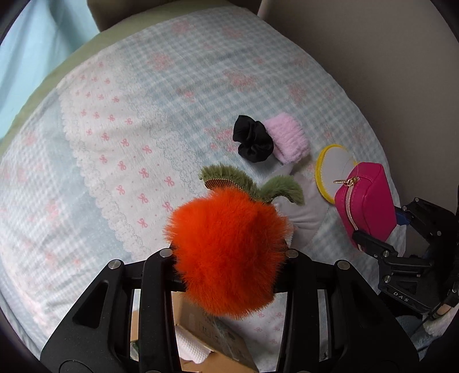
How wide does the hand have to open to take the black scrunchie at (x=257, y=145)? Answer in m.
About 0.06 meters.
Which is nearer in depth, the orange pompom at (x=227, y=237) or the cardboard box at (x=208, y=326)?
The orange pompom.
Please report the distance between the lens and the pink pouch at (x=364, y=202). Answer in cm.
About 13 centimeters.
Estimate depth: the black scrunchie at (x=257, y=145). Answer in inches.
About 10 inches.
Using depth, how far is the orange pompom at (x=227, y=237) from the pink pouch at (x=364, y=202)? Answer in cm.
About 14 centimeters.
